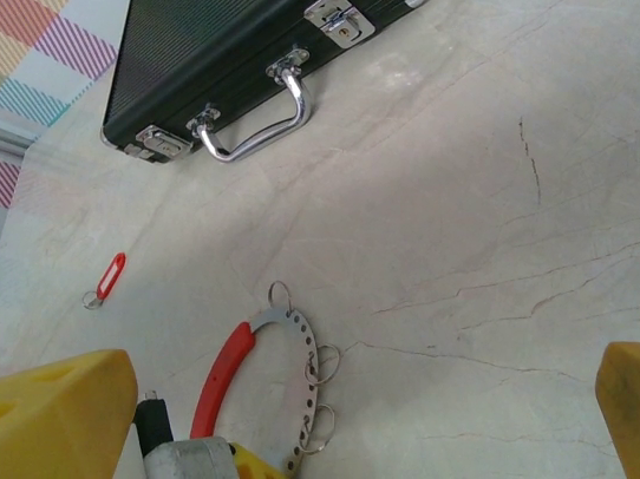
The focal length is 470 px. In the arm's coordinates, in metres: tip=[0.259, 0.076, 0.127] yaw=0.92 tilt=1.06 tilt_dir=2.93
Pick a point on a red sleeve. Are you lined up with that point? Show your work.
Red sleeve: at (222, 379)
Going straight down, the gripper lands at: (551, 394)
Offset right in the picture ≈ -0.198 m
Offset up in the picture ≈ 0.016 m
Picture right, in the arm's axes = (cos(yaw), sin(yaw)) = (cos(0.92), sin(0.92)) = (0.606, 0.796)
Picture up, in the arm's axes = (-sin(yaw), cos(yaw)) = (-0.796, 0.606)
Move = offset right * picture right + offset up * picture up = -0.198 * (0.606, 0.796) + 0.016 * (-0.796, 0.606) = (-0.133, -0.148) m
New position = tip + move = (0.259, 0.076) + (-0.133, -0.148) = (0.126, -0.072) m
Length of the move = sqrt((-0.133)^2 + (-0.148)^2) = 0.199 m
Lined up (within 0.02 m)? 0.199 >= 0.02, so no
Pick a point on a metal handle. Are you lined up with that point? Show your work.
Metal handle: at (265, 138)
Going straight down, the gripper lands at: (551, 394)
Offset right in the picture ≈ -0.169 m
Offset up in the picture ≈ 0.178 m
Picture right, in the arm's axes = (cos(yaw), sin(yaw)) = (cos(0.92), sin(0.92)) = (0.606, 0.796)
Picture up, in the arm's axes = (-sin(yaw), cos(yaw)) = (-0.796, 0.606)
Move = offset right * picture right + offset up * picture up = -0.169 * (0.606, 0.796) + 0.178 * (-0.796, 0.606) = (-0.244, -0.027) m
New position = tip + move = (0.259, 0.076) + (-0.244, -0.027) = (0.015, 0.049) m
Length of the move = sqrt((-0.244)^2 + (-0.027)^2) = 0.245 m
Lined up (within 0.02 m)? 0.245 >= 0.02, so no
